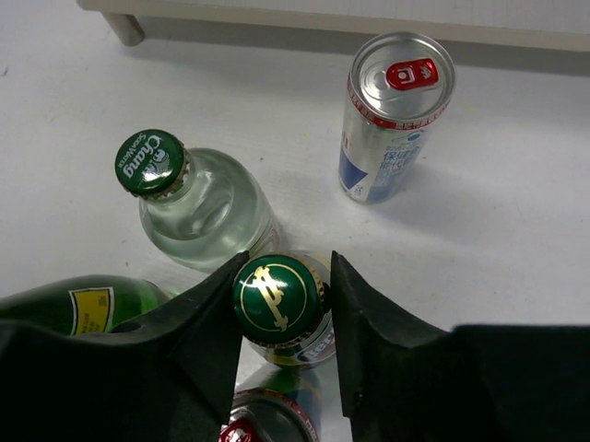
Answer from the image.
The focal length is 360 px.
To grasp the can @ (400, 87), the gripper must open about 1.8 inches.
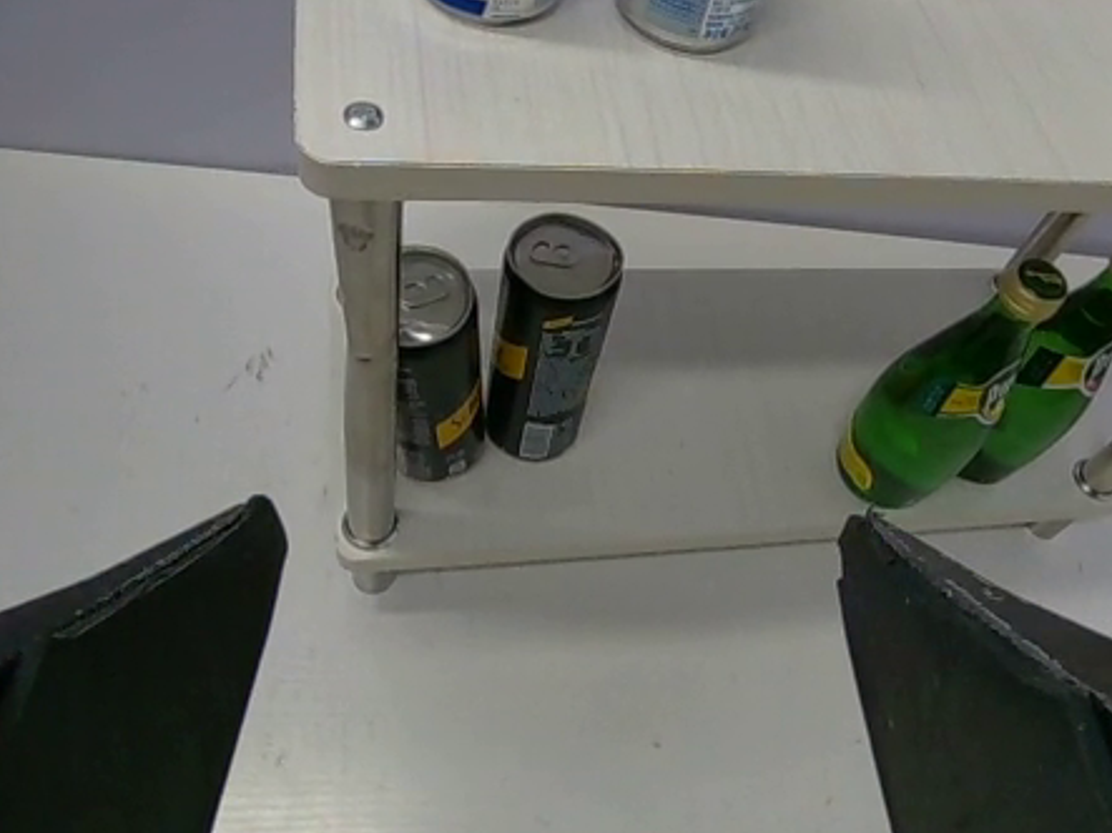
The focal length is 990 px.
To grasp the green bottle @ (927, 415), the gripper must open about 2.1 inches.
